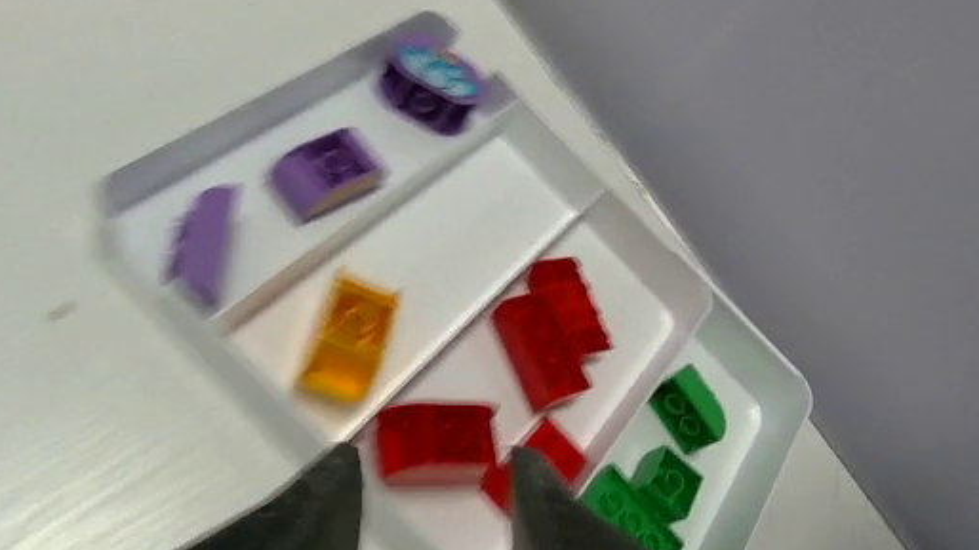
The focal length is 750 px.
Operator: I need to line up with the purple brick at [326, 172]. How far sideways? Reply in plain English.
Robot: My estimate is 7.0 cm to the left.
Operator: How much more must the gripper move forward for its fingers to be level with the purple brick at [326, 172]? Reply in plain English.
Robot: Approx. 26.1 cm.
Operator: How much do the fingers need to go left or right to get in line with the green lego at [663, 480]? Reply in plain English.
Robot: My estimate is 12.0 cm to the right.
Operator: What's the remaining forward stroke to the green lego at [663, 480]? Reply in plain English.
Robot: Around 14.5 cm to go.
